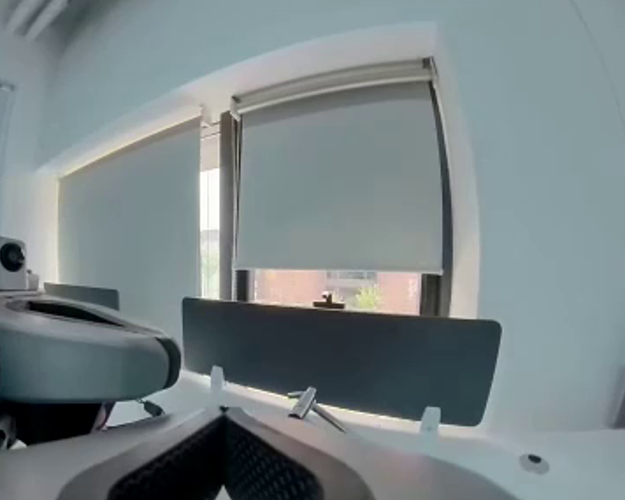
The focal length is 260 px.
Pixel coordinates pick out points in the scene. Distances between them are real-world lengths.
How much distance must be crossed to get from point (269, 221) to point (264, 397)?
58.5 centimetres

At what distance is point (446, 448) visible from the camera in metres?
0.47

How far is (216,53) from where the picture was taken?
804mm

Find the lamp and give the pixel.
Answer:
[306, 402]

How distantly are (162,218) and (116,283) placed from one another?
45.9 cm

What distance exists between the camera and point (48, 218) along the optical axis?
122.7 cm

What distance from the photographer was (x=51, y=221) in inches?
49.24

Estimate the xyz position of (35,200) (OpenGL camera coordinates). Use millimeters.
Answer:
(-1767, 402, -1146)

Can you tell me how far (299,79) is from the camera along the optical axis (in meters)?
0.91

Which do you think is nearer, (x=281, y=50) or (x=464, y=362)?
(x=464, y=362)

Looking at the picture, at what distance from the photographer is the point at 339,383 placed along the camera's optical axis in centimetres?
59.8

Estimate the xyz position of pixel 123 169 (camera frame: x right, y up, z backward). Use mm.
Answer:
(-915, 442, -1099)

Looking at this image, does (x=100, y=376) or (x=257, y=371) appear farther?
(x=257, y=371)

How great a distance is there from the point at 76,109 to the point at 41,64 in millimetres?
816

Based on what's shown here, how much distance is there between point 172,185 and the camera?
1.01 metres

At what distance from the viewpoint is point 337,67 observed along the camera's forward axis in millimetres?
867

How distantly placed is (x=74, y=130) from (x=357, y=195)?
4.812 feet

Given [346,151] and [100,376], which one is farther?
[346,151]
